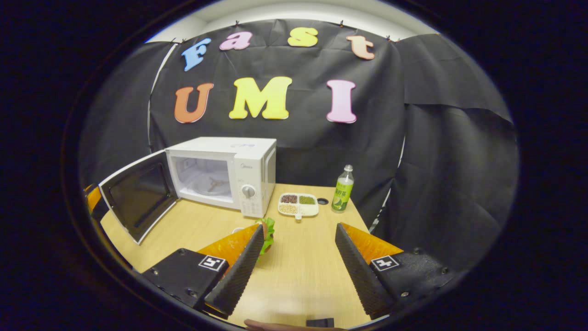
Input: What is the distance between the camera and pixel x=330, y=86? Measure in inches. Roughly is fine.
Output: 27 inches
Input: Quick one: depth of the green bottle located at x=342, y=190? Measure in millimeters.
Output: 512 millimeters
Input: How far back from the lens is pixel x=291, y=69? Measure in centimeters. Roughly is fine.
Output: 68 centimeters
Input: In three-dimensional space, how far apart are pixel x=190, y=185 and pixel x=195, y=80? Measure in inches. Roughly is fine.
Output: 30 inches
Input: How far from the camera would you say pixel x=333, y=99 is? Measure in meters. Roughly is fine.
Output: 0.70 meters
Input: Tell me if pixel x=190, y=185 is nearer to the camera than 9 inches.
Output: no
